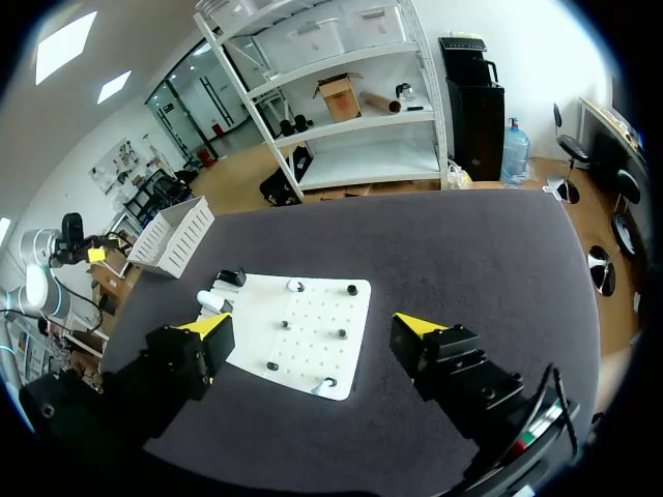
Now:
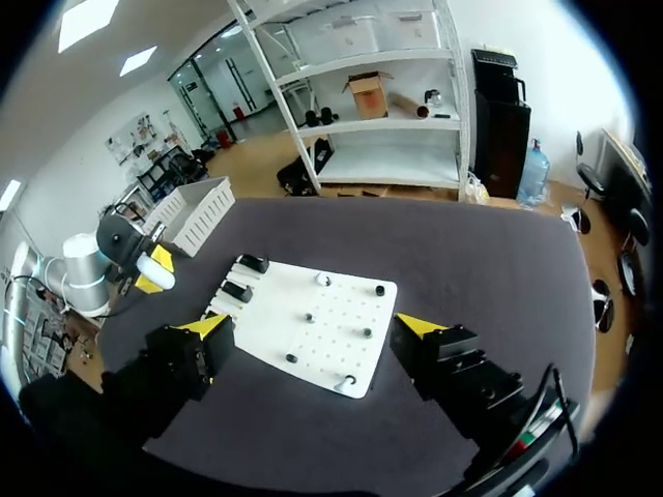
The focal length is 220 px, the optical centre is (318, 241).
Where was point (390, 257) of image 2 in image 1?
[362, 255]
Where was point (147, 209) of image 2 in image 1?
[137, 236]
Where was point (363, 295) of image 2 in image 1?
[335, 297]
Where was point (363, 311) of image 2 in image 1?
[337, 312]
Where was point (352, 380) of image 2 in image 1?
[331, 382]
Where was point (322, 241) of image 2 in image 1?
[295, 248]
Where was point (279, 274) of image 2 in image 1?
[255, 286]
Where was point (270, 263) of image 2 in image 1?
[247, 276]
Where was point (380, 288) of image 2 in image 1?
[352, 287]
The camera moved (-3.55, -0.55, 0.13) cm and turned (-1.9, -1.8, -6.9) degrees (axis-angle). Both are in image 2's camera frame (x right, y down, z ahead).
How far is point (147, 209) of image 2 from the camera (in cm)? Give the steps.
In image 1: (137, 236)
Lens distortion: too large to triangulate
Depth by eye: about 280.0 cm
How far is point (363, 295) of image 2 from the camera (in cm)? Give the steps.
In image 1: (335, 297)
Lens distortion: small
Corrected for the turn = (335, 297) rotated by (1.9, 1.8, 6.9) degrees = (335, 291)
Disparity in x = 335 - 363 = -28 px
Pixels from centre = 335 - 318 = 17 px
Depth = (focal length * move right - pixels from centre * move ahead) / disparity = (220 * (-3.55) - 17 * 0.13) / (-28) = (-781 - 2.21) / (-28) = -783.21 / (-28) = 28.0 cm
